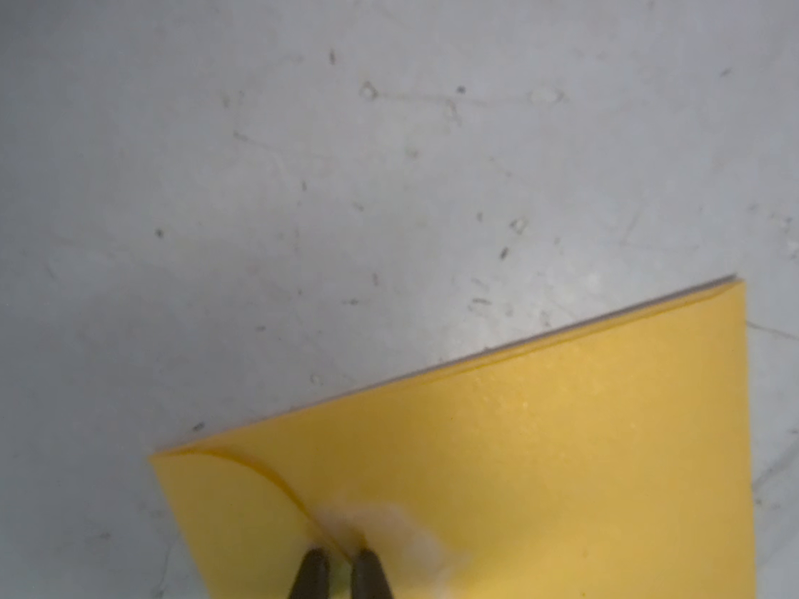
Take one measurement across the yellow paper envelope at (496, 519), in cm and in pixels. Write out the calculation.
Actual size ≈ 11.6 cm
Edges: (182, 533), (751, 509)
Size in pixels = √((751 - 182)² + (533 - 509)²) = 570 px
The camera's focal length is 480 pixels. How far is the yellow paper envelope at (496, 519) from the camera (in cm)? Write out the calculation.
Depth = focal length × actual size / size in pixels = 480 × 11.6 / 570 = 9.8 cm
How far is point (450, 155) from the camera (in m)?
0.076
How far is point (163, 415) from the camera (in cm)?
8.6
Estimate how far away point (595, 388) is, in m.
0.089
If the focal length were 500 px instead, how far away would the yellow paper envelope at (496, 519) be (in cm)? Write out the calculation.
Depth = focal length × actual size / size in pixels = 500 × 11.6 / 570 = 10.2 cm
